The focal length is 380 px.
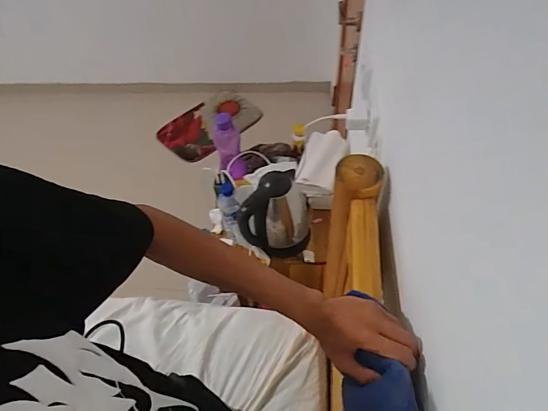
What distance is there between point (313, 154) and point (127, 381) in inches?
35.74

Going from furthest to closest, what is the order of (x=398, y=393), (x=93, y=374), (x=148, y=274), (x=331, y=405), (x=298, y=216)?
(x=148, y=274)
(x=298, y=216)
(x=331, y=405)
(x=398, y=393)
(x=93, y=374)

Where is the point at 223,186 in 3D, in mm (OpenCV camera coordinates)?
(-135, -50, 1021)

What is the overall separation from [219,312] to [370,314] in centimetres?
68.4

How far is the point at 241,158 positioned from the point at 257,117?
3.550ft

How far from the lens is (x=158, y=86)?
2603 mm

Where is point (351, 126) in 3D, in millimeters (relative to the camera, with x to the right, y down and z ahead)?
(153, -156, 749)

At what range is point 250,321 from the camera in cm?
97.6

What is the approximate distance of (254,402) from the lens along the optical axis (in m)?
0.887

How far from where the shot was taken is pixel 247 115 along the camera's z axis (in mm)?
2312

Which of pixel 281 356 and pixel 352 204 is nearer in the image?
pixel 352 204

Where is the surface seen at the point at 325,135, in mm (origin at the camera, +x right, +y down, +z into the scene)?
(161, -218, 1186)

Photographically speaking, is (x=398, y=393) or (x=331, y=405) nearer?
(x=398, y=393)

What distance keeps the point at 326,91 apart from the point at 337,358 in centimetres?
219.3

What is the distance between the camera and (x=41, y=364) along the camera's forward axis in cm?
26.1

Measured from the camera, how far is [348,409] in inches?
15.97

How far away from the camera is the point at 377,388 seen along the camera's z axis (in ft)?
1.261

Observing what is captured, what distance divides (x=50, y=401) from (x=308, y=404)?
2.428 feet

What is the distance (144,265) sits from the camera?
1563 mm

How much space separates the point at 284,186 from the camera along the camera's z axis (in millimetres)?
937

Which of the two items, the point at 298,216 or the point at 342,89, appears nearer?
the point at 298,216

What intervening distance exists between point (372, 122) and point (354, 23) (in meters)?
0.474

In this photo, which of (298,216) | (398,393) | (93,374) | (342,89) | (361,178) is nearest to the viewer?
(93,374)
